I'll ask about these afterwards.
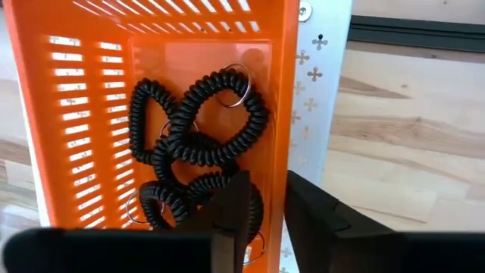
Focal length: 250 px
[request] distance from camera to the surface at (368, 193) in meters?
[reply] The depth is 0.28 m.
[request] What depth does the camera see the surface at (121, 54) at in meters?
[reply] Roughly 0.16 m.
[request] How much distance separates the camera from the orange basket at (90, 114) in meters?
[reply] Estimated at 0.15 m.
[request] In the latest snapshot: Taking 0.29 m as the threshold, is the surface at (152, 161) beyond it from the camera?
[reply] no
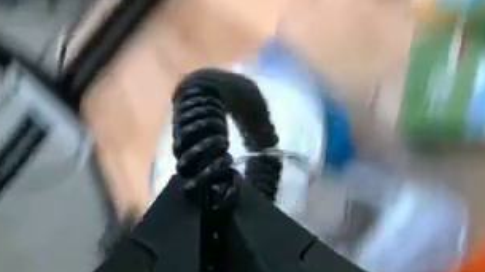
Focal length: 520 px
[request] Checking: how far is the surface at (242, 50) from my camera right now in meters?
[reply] 0.53 m, roughly.
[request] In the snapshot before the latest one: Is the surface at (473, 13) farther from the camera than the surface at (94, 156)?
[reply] yes
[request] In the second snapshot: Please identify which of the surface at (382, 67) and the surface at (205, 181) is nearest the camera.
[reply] That would be the surface at (205, 181).
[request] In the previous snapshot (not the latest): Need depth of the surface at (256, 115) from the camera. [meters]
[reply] I'd estimate 0.14 m.
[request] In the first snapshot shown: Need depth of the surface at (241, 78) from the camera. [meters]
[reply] 0.14 m.
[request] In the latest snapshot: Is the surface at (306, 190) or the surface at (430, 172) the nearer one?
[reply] The surface at (306, 190), I think.
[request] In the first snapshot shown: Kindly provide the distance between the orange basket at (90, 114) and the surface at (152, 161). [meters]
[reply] roughly 0.05 m
